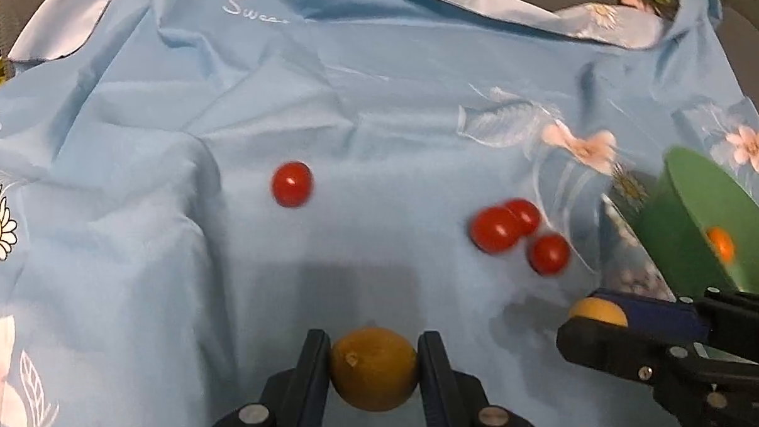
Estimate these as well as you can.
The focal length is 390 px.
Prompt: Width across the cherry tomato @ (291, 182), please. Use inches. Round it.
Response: For the cherry tomato @ (291, 182), the width is 1 in.

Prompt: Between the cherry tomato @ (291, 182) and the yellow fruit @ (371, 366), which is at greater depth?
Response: Of the pair the cherry tomato @ (291, 182) and the yellow fruit @ (371, 366), the one farther out is the cherry tomato.

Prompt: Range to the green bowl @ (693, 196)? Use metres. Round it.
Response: From the viewpoint of this photo, the green bowl @ (693, 196) is 0.29 m away.

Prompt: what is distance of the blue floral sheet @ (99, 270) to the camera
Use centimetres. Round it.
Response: The depth of the blue floral sheet @ (99, 270) is 17 cm.

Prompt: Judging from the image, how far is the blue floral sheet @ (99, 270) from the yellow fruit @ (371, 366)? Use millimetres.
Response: The straight-line distance between the blue floral sheet @ (99, 270) and the yellow fruit @ (371, 366) is 169 mm.

